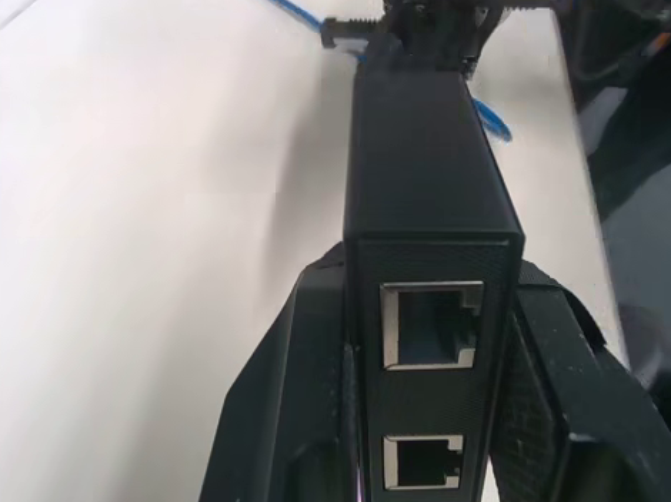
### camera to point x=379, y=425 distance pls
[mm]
81

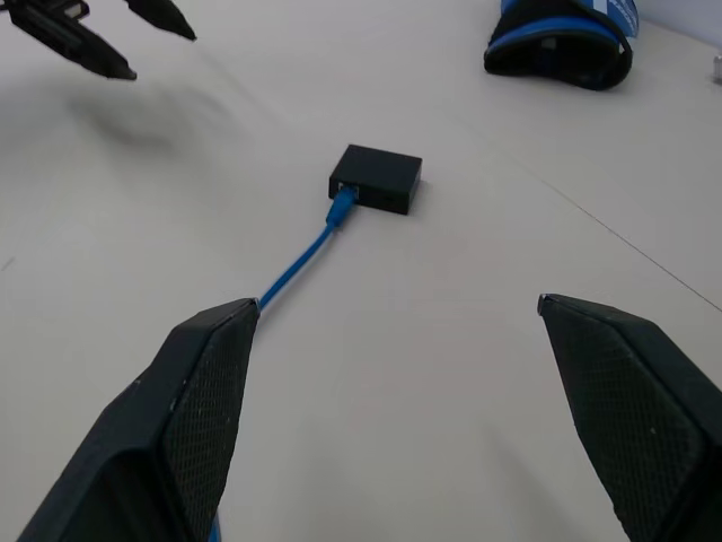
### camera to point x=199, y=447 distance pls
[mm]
67

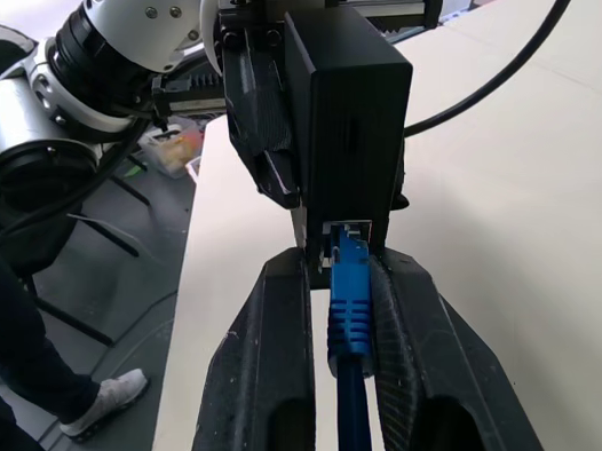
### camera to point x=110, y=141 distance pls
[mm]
258

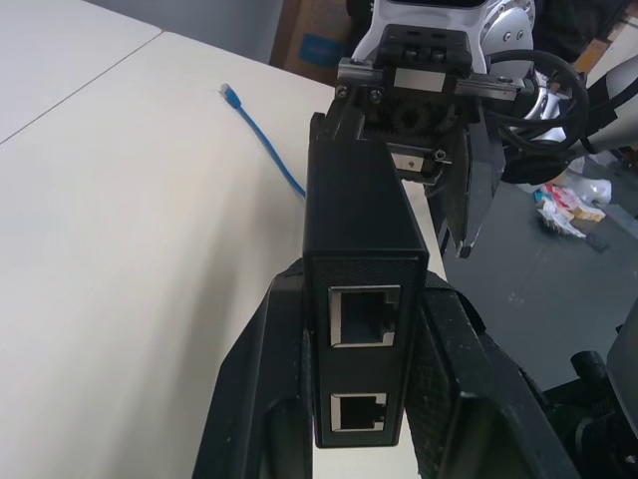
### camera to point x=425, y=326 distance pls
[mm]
70

